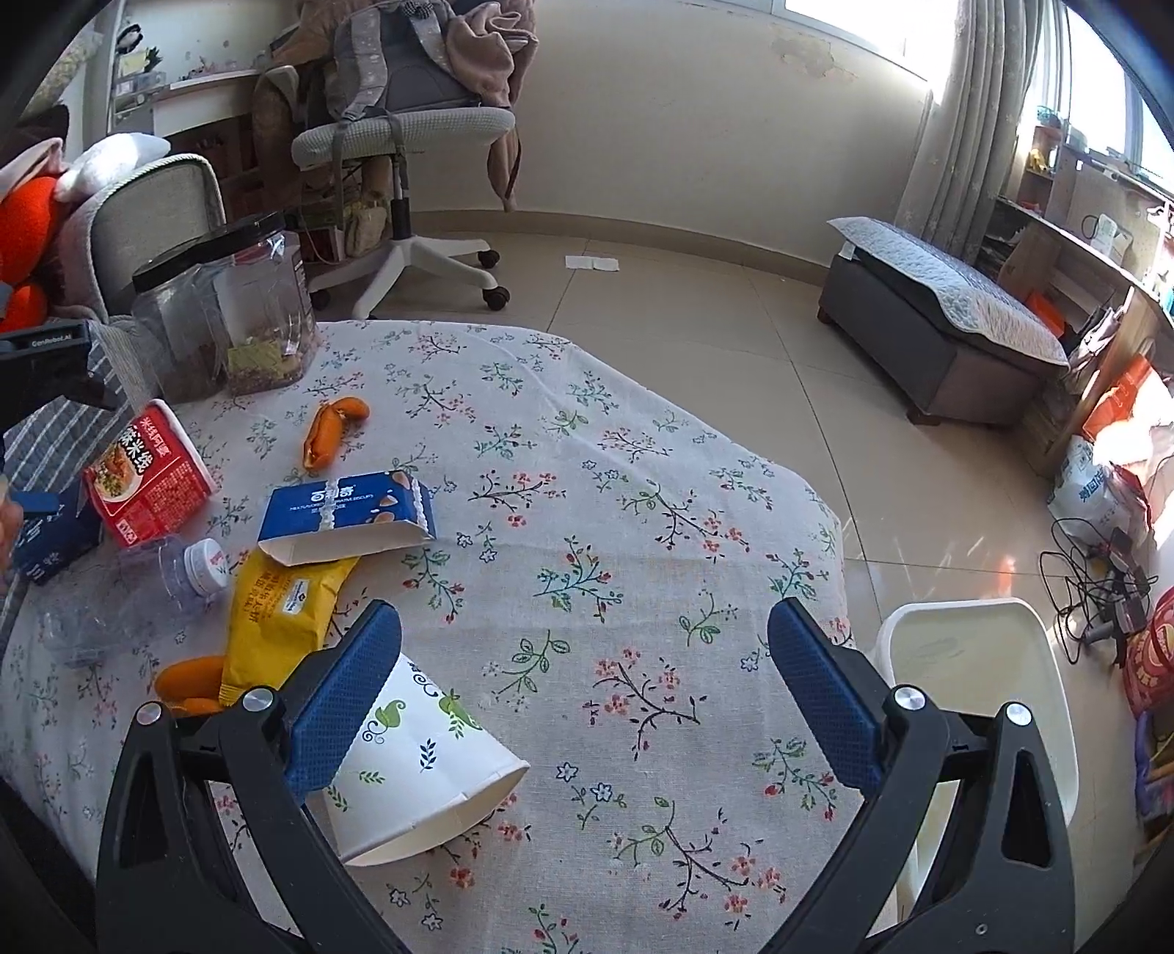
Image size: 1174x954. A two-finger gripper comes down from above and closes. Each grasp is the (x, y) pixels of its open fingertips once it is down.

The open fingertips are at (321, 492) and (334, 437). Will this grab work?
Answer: No

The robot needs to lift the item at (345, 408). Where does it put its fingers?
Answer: [[291, 468], [371, 428]]

